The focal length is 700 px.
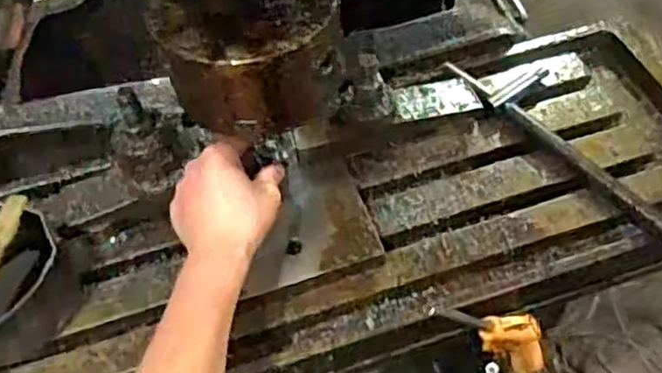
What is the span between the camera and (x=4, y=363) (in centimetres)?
51.6

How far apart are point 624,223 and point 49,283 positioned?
0.454 meters

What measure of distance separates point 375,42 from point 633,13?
1.620m

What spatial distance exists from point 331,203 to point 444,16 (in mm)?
232

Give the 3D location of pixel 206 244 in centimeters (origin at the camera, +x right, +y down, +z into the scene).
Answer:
(-8.3, 3.8, 47.6)

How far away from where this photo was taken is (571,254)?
0.562m

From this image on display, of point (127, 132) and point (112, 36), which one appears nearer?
point (127, 132)

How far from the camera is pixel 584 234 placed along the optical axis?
1.848 feet

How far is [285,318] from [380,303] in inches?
2.95

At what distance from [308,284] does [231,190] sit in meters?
0.097

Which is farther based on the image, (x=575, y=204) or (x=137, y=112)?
(x=575, y=204)

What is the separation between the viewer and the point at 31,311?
0.533 meters

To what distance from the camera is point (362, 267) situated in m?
0.541

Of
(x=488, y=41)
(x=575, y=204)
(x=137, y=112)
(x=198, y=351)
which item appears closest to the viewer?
(x=198, y=351)

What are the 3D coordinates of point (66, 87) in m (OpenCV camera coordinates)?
(-0.302, -0.114, 0.791)

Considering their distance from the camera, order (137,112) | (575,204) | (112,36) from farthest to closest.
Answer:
(112,36)
(575,204)
(137,112)

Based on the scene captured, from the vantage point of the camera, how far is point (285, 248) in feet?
1.801

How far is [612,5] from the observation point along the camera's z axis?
197.7cm

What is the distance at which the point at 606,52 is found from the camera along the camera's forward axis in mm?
703

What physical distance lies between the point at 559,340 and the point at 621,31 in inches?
33.98

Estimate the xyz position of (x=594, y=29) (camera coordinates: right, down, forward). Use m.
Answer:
(0.273, -0.163, 0.709)

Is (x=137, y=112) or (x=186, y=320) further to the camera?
(x=137, y=112)

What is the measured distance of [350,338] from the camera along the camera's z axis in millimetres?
524
